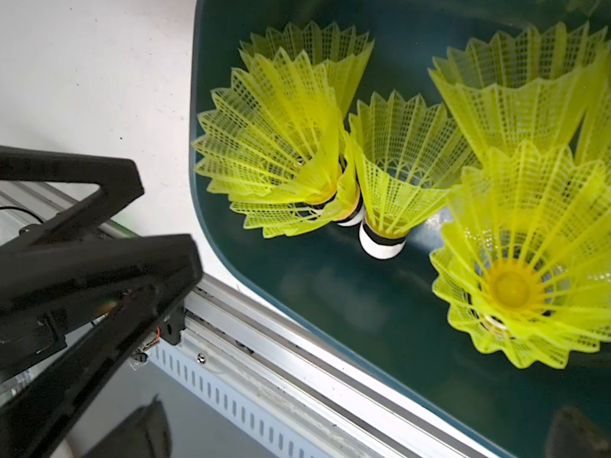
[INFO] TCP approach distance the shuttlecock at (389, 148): 13.4 cm.
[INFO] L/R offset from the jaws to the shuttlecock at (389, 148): Right: 2.1 cm.
